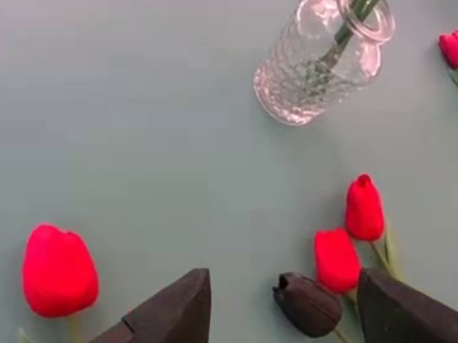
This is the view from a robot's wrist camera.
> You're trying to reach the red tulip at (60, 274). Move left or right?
left
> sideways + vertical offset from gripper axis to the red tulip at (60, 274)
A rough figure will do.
left 10 centimetres / down 4 centimetres
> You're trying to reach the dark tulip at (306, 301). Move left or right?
right
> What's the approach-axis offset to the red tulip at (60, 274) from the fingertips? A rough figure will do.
8 centimetres
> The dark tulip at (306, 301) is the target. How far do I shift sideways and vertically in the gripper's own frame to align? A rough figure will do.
right 2 centimetres / down 8 centimetres
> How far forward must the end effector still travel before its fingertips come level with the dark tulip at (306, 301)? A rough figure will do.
13 centimetres
